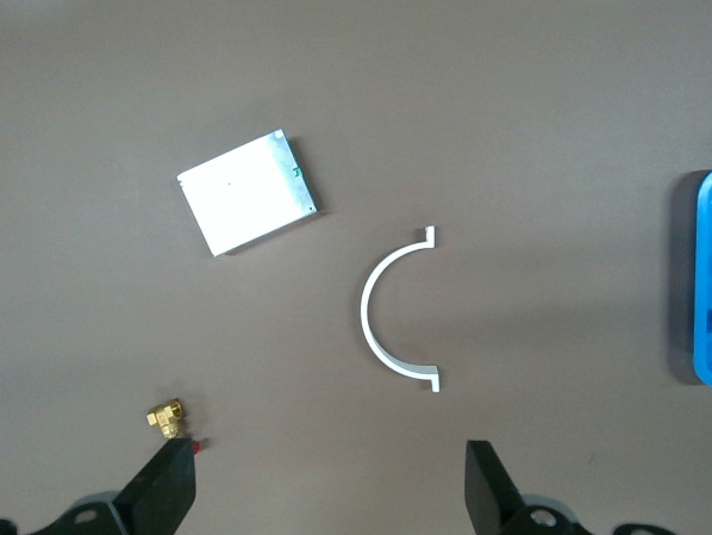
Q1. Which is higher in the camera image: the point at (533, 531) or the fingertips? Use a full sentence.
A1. The fingertips are higher in the camera image.

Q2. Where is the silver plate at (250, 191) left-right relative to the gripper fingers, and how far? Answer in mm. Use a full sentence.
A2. The left/right gap between the gripper fingers and the silver plate at (250, 191) measures 112 millimetres left.

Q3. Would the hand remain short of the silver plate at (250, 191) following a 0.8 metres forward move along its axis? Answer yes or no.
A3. No.

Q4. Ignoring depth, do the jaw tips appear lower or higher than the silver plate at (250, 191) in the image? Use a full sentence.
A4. In the image, the jaw tips appear lower than the silver plate at (250, 191).

